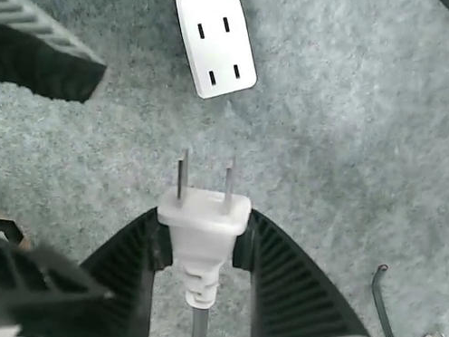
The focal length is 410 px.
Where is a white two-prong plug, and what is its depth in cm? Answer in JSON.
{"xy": [202, 210], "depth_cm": 12.7}
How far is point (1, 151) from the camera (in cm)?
22.4
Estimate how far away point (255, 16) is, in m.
0.207
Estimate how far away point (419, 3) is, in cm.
21.0
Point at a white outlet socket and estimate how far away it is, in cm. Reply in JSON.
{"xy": [217, 39], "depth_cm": 19.4}
